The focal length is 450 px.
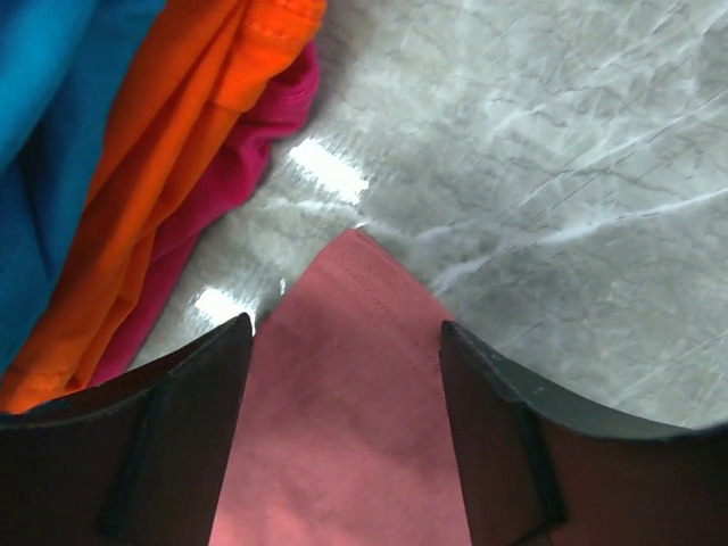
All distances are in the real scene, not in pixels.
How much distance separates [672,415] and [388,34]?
0.16 m

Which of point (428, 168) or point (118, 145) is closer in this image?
point (118, 145)

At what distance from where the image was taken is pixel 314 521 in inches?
6.60

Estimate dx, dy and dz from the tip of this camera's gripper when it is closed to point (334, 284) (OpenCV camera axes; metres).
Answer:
(-0.003, -0.015, 0.003)

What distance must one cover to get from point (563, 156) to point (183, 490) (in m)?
0.14

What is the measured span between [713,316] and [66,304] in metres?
0.20

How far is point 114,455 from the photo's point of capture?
6.9cm

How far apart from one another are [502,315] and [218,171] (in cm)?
10.5

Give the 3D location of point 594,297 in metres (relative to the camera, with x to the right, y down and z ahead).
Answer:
(0.078, 0.007, 0.149)

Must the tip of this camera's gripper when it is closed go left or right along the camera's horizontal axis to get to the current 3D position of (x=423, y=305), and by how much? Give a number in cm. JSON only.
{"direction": "right", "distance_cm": 2.7}

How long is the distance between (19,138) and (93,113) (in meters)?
0.01

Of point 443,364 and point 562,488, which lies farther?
point 443,364

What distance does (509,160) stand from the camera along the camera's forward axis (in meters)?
0.14

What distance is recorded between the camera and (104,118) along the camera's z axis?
3.52 inches

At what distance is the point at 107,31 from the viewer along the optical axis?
0.08 meters

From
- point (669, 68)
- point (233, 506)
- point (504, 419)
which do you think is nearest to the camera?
point (504, 419)

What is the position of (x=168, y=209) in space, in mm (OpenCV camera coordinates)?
(-53, -18, 121)

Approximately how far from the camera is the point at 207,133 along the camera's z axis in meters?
0.11

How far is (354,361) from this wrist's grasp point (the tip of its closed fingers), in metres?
0.01

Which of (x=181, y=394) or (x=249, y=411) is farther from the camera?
(x=249, y=411)

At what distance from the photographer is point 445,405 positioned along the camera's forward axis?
15.6 cm

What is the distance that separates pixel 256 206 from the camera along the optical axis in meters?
0.15

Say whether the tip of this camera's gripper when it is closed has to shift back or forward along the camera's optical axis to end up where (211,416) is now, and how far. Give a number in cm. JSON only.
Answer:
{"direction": "back", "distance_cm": 3.9}

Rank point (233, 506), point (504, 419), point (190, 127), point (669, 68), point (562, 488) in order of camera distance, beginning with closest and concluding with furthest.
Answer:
point (562, 488)
point (504, 419)
point (190, 127)
point (669, 68)
point (233, 506)

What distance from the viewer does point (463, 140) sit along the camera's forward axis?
14.5 cm

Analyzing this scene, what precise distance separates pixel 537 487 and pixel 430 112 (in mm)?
115

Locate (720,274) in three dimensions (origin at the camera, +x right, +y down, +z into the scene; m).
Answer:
(0.118, 0.000, 0.145)
